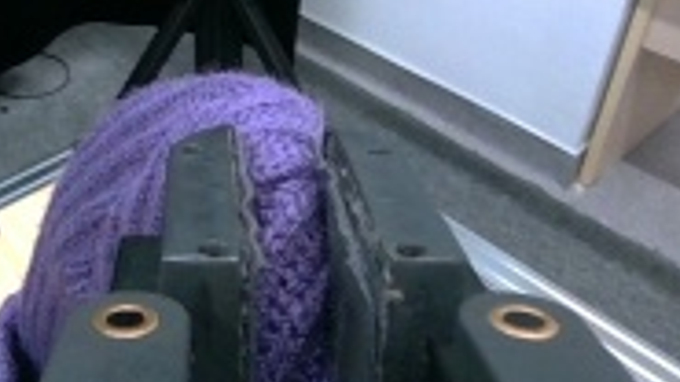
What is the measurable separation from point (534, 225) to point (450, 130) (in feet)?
0.995

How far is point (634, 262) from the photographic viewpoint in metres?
1.505

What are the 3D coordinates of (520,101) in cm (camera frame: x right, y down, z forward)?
(34.6, -18.0, 164.4)

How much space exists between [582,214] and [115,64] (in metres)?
1.102

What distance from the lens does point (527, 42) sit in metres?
1.566

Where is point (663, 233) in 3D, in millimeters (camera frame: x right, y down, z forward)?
(577, 73, 1569)

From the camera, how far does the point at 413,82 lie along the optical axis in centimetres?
178.4

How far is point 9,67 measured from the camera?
5.646ft

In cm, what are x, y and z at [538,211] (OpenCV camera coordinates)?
(36.5, 3.5, 158.9)

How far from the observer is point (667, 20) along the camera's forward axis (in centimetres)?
139.7

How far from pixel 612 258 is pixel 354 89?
2.156ft

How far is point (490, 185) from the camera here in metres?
1.633

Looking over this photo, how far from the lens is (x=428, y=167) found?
166.5cm

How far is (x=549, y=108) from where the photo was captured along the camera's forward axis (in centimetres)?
161.0

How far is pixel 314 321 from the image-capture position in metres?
0.094
